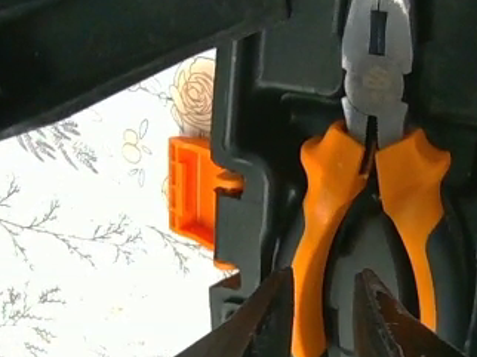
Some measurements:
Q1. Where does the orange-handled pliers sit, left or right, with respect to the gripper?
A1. Right.

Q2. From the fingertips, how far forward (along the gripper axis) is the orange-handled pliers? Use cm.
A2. 4.4 cm.

